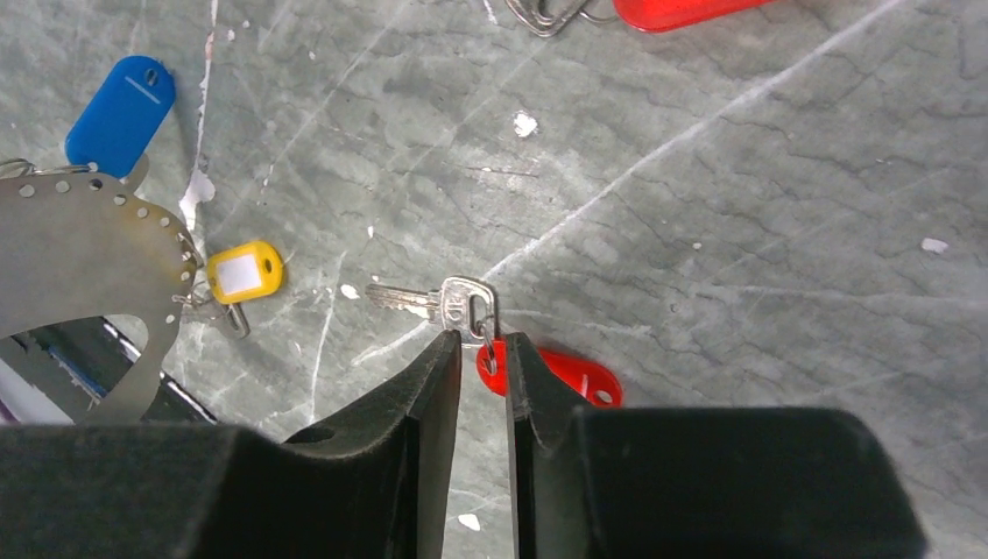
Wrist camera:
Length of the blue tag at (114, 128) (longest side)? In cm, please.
approximately 4.4 cm
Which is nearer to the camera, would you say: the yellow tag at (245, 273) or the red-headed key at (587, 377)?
the red-headed key
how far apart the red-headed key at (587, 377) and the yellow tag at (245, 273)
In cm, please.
approximately 14.5 cm
